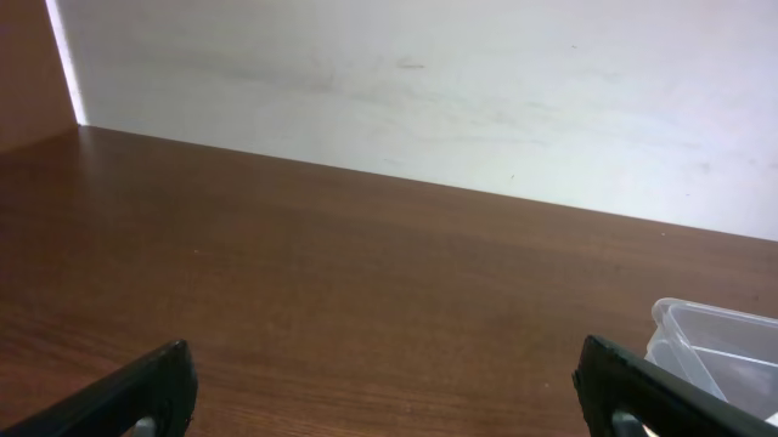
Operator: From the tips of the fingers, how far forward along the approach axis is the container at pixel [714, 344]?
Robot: I'd say 12.3 cm.
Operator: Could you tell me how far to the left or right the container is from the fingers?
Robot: For the container: 21.2 cm right.
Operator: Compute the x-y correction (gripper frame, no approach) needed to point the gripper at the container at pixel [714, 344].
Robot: Go 21.2 cm right and 11.4 cm down.
